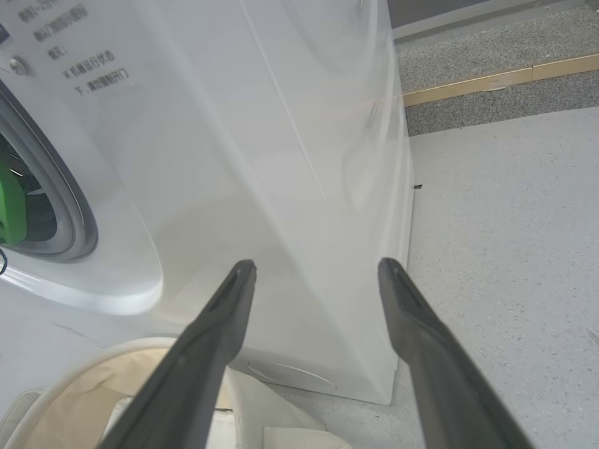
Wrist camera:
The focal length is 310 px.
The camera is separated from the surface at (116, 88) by 4.5 inches.
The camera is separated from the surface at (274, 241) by 6.2 inches.
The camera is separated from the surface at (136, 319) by 13.5 inches.
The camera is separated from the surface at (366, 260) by 11.1 inches.
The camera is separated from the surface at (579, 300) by 15.2 inches.
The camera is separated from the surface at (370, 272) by 11.5 inches.
